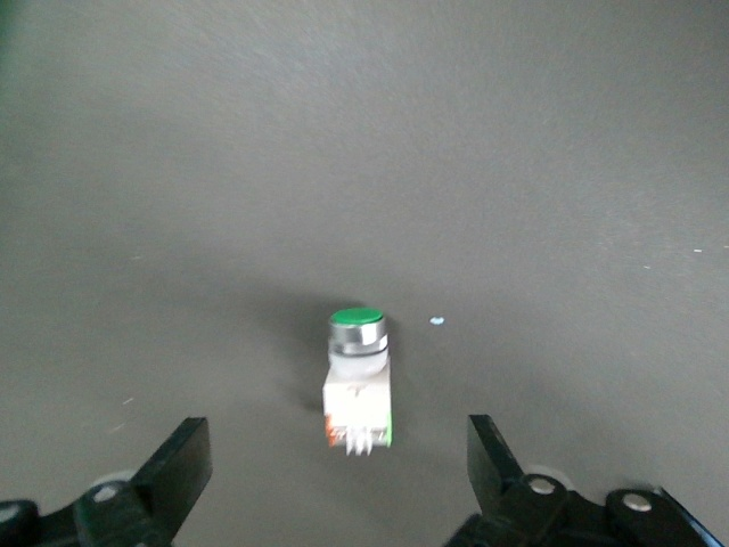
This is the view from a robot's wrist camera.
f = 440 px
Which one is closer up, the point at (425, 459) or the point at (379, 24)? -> The point at (379, 24)
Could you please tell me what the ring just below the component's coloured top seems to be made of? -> It seems to be made of shiny, silver-coloured metal.
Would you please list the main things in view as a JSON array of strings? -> ["green-topped push-button component", "left black gripper finger", "right black gripper finger", "grey surface"]
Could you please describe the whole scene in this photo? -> A small push-button-like component with a green top, a silvery ring and a white body sits on a plain grey surface. Two black gripper fingers reach in from the bottom left and bottom right corners. A few tiny pale specks are scattered over the surface.
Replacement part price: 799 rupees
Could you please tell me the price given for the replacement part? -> 799 rupees
